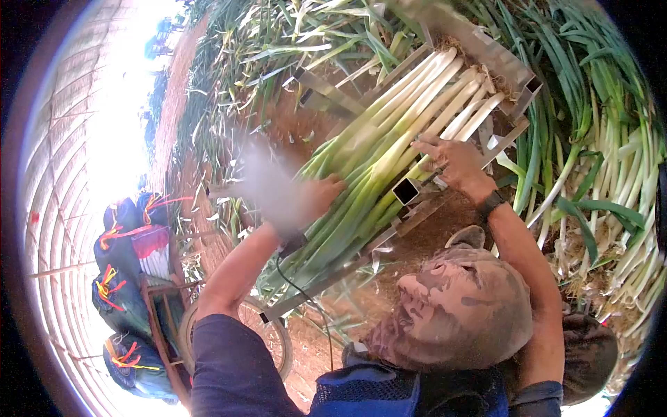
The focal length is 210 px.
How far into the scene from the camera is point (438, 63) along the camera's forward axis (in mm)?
382

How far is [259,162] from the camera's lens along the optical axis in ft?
3.50

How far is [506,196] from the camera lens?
0.52 m

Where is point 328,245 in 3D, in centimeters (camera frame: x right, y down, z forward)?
(-4.7, 7.9, 50.0)

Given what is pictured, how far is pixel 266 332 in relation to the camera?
128.9 cm

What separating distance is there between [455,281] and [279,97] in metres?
1.12

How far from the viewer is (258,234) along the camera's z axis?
360mm

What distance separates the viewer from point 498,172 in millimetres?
523

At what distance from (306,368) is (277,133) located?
143.2 cm

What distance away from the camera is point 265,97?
98.6 centimetres

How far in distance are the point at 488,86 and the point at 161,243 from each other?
4.936 feet

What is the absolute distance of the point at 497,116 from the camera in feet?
1.67

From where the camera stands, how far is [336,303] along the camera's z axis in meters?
0.87

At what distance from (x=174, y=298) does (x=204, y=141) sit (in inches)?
50.20

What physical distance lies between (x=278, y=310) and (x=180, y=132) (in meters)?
2.71

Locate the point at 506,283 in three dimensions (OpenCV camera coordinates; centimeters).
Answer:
(14.3, 6.5, 14.7)

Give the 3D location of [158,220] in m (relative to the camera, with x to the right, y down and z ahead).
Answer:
(-1.190, 0.054, 0.943)

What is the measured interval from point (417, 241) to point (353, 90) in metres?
0.66
